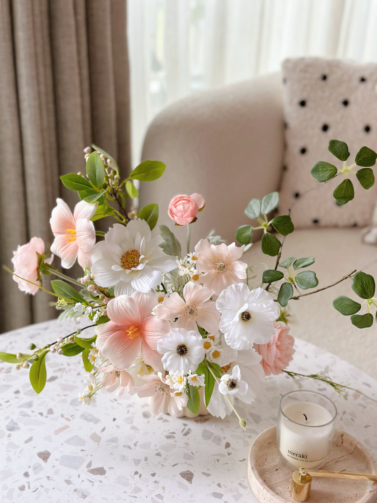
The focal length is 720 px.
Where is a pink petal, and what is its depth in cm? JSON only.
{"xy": [61, 218], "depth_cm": 87.7}
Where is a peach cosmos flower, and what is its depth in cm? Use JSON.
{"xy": [132, 331], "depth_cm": 83.0}
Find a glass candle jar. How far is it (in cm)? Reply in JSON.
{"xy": [305, 429], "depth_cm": 86.1}
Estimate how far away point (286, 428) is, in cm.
87.3
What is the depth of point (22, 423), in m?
0.977
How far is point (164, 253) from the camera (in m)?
0.858
